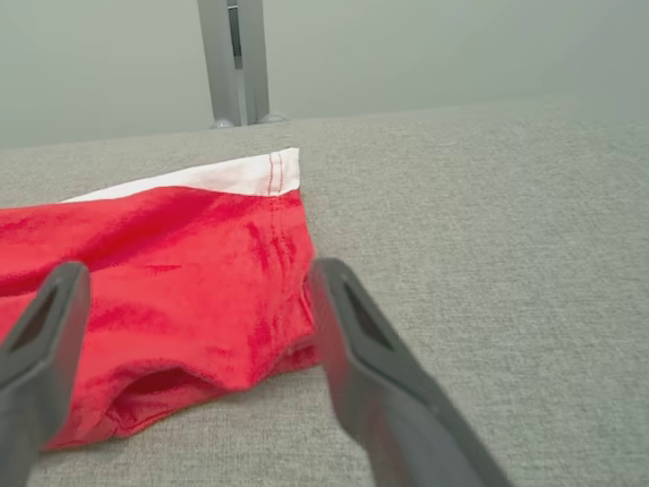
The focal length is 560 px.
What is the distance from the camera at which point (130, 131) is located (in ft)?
2.45

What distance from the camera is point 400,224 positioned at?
312mm

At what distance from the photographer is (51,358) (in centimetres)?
7.6

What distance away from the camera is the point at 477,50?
752 millimetres

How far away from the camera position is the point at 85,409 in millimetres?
181

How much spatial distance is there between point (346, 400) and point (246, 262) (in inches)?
7.34

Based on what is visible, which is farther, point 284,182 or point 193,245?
point 284,182

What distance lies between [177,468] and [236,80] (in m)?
0.62

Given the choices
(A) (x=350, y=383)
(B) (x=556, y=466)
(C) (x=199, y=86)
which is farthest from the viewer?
(C) (x=199, y=86)

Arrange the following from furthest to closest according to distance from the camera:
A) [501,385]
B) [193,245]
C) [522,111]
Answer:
[522,111] → [193,245] → [501,385]

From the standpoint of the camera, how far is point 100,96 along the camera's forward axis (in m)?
0.71

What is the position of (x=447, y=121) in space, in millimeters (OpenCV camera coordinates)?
(86, -88, 436)

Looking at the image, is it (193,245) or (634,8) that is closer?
(193,245)

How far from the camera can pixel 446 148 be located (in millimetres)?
389

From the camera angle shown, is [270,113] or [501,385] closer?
[501,385]

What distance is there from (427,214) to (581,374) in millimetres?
112

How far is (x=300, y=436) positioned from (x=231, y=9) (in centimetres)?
60.9

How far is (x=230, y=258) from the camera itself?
0.27 m

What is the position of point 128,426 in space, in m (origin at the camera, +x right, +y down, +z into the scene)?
(-0.072, 0.069, 0.199)

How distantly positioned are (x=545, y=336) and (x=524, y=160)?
15.3 cm

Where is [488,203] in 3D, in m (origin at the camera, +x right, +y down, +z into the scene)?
(0.085, -0.022, 0.330)

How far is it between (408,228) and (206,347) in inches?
5.29

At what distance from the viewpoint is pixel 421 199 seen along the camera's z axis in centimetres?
33.2
